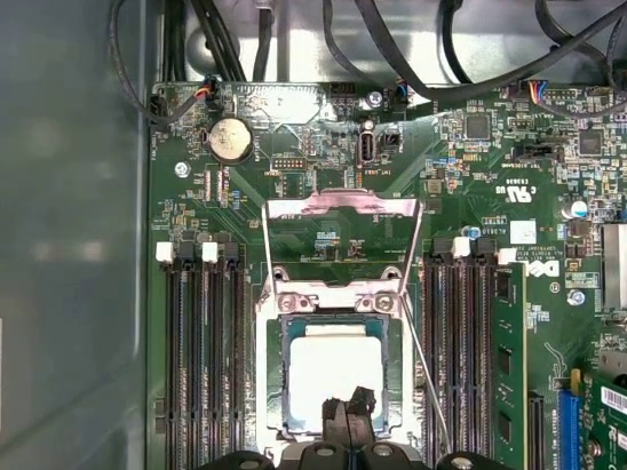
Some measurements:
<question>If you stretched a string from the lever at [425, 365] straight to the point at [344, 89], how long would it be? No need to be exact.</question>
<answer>141 millimeters</answer>
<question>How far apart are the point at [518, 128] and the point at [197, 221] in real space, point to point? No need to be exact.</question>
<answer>168 millimeters</answer>
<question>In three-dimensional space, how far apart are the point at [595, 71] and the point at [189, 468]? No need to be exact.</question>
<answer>292 millimeters</answer>
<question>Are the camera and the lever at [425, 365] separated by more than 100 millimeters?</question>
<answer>yes</answer>
